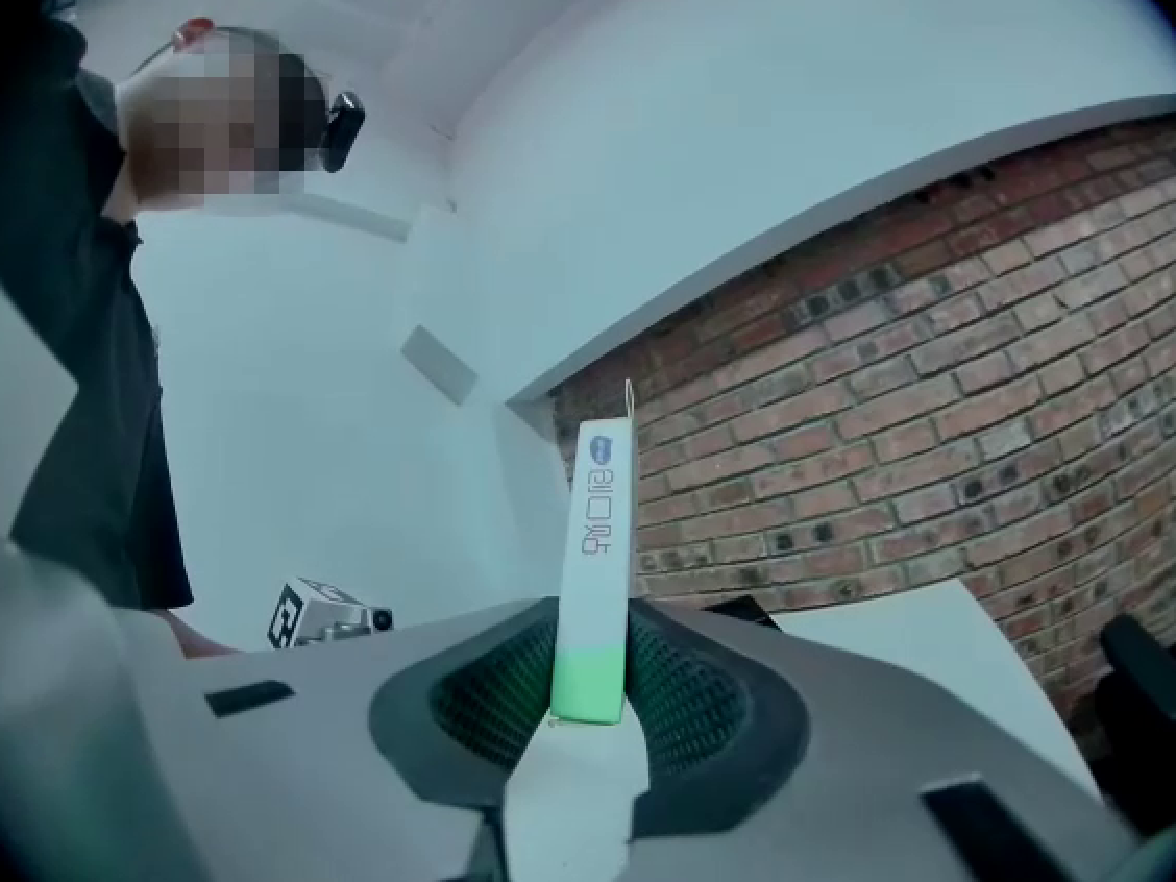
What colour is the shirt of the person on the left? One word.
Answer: Black
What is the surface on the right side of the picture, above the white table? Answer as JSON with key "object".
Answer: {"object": "brick wall"}
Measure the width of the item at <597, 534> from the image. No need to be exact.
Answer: 2 centimetres
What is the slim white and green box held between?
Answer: The gripper's fingers
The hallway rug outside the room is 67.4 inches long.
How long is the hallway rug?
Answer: 67.4 inches
